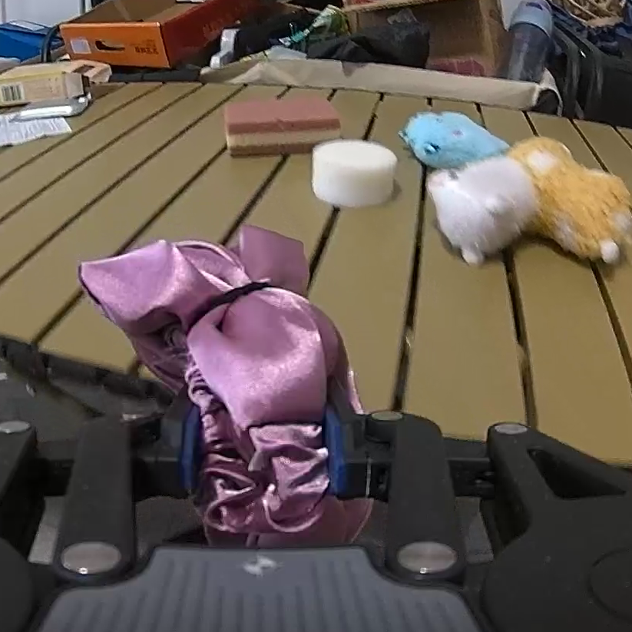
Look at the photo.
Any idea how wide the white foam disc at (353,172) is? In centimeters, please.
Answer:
About 6.2 cm, judging by the image.
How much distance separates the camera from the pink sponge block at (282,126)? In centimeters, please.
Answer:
About 48.9 cm from the camera.
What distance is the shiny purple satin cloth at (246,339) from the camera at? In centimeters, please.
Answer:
12.6 cm or so.
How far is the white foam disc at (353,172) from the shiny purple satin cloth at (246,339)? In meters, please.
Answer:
I'd say 0.290 m.
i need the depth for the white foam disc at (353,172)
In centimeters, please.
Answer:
It's roughly 39.8 cm from the lens.
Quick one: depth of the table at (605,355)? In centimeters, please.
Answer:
25.5 cm.
